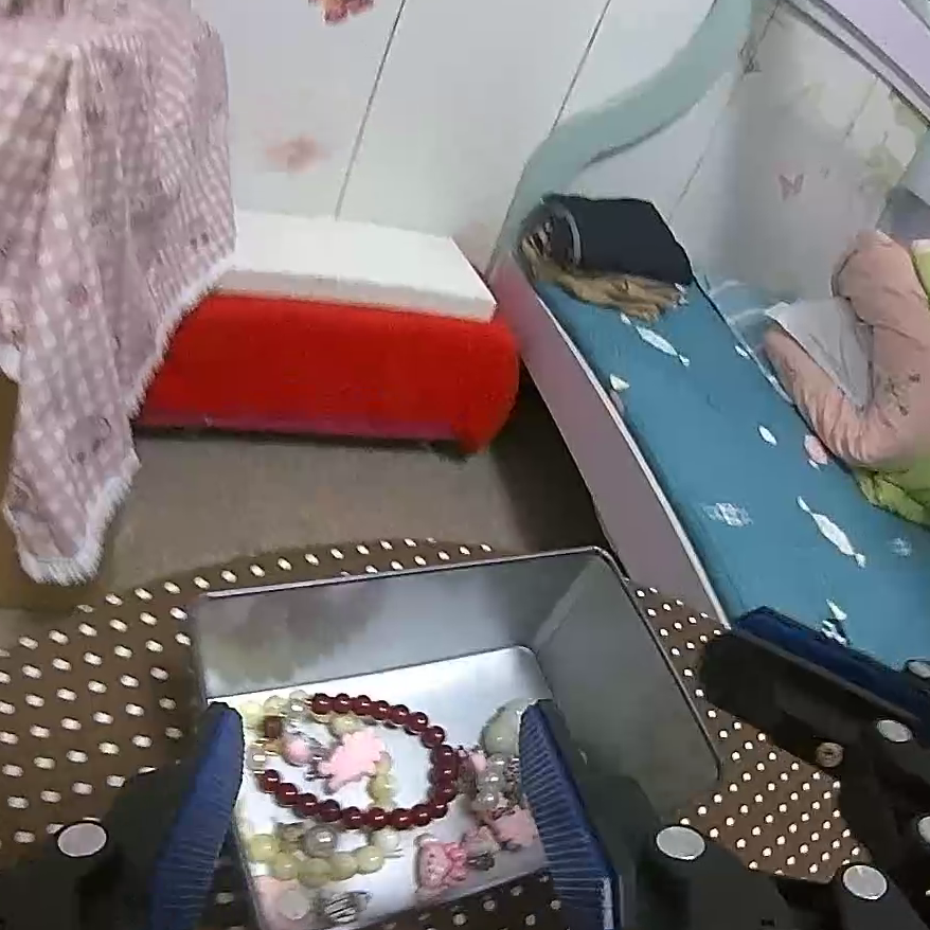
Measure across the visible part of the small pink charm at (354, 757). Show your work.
Actual size ≈ 2.4 cm
Edges: (319, 776), (382, 744)
Apparent size = √((382 - 319)² + (776 - 744)²) = 71 px
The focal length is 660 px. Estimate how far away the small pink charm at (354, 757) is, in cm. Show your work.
Distance = focal length × actual size / apparent size = 660 × 2.4 / 71 = 22.3 cm
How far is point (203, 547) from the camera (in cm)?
114.8
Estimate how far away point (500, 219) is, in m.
1.36
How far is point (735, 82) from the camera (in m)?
1.08
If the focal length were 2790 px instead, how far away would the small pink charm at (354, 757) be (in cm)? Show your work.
Distance = focal length × actual size / apparent size = 2790 × 2.4 / 71 = 94.3 cm
